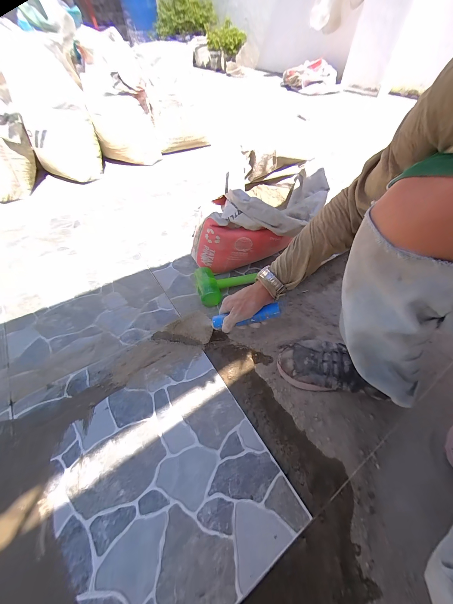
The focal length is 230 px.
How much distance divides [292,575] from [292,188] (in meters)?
0.883

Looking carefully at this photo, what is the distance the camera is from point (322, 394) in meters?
0.499

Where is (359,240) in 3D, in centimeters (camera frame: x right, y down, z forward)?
(15.6, -7.3, 26.3)

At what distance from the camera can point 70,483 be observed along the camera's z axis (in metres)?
0.421

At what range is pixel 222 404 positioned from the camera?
499mm

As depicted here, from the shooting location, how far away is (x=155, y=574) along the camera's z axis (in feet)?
1.171

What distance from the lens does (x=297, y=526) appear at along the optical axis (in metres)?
0.382

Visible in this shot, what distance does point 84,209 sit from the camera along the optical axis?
961 mm

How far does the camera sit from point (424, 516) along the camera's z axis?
396mm

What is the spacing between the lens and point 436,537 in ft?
1.244

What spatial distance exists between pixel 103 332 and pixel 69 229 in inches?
20.23

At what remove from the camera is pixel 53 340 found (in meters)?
0.591

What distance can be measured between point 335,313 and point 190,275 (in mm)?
454

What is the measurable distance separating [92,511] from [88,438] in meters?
0.117

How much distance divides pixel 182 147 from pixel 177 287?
1.019 m

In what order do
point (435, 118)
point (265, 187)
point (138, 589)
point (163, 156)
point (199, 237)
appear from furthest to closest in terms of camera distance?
point (163, 156), point (265, 187), point (199, 237), point (138, 589), point (435, 118)

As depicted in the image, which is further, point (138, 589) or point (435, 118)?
point (138, 589)

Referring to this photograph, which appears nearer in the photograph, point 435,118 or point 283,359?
point 435,118

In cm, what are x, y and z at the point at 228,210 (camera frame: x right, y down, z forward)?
(0.5, -23.8, 58.1)

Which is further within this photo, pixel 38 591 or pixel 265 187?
pixel 265 187

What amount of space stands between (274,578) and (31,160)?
1545mm

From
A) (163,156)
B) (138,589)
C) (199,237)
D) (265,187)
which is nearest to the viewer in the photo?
(138,589)

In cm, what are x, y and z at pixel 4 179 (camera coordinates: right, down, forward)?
(-90.6, -50.3, 91.7)
